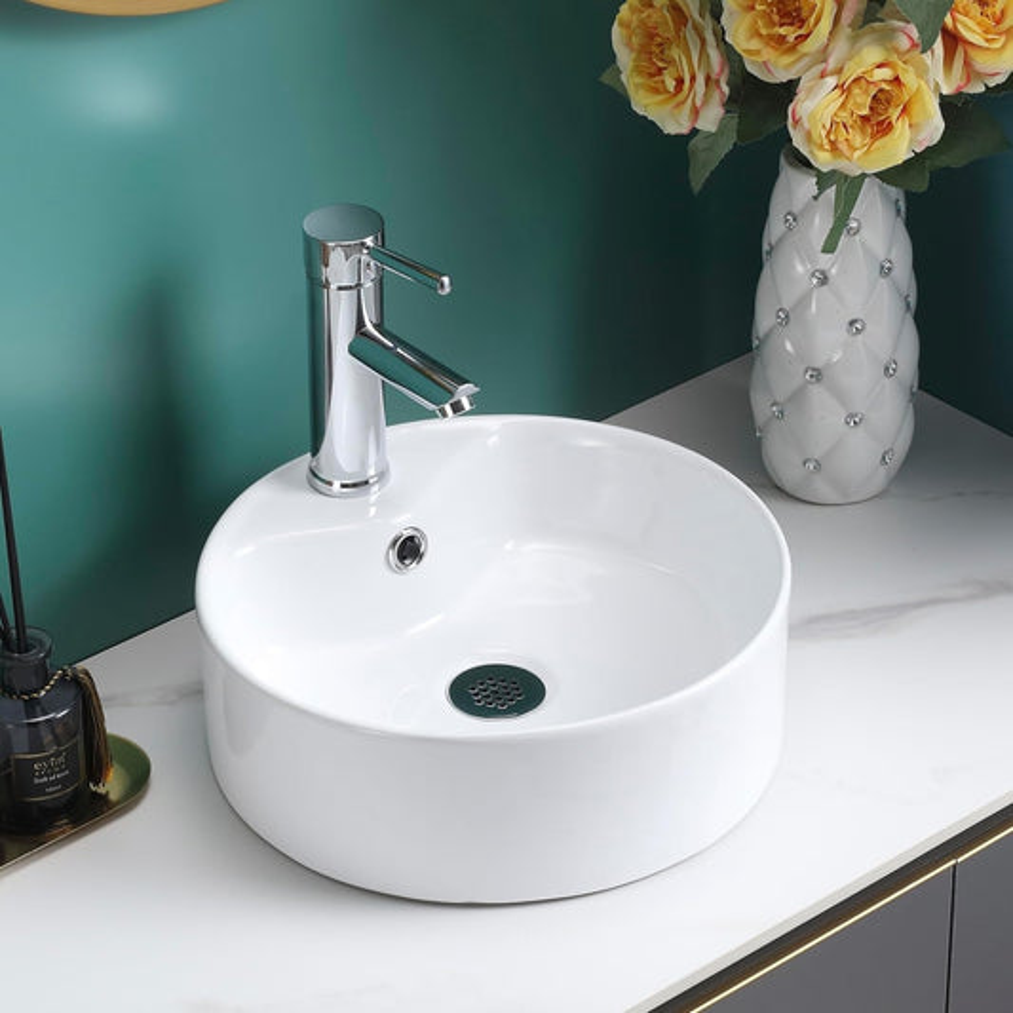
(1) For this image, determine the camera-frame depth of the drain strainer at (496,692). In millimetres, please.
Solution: 2003 mm
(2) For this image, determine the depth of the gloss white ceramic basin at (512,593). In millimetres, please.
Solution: 2094 mm
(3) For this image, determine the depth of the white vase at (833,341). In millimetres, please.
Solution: 2130 mm
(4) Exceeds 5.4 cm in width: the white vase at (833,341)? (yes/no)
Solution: yes
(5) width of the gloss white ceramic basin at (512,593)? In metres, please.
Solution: 0.405 m
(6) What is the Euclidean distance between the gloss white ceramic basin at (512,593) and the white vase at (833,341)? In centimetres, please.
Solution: 30.8 cm
